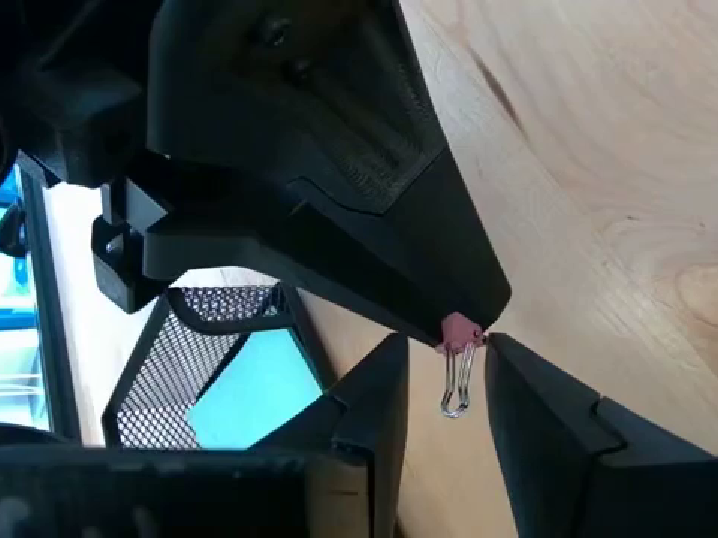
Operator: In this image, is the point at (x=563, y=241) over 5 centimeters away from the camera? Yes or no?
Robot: yes
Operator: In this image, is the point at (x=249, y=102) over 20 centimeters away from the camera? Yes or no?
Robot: no
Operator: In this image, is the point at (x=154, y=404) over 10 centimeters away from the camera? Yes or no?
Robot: yes
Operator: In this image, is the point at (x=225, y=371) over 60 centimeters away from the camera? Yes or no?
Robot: no
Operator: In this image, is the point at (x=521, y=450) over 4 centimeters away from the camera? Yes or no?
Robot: yes
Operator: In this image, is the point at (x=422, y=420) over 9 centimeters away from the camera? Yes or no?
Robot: yes
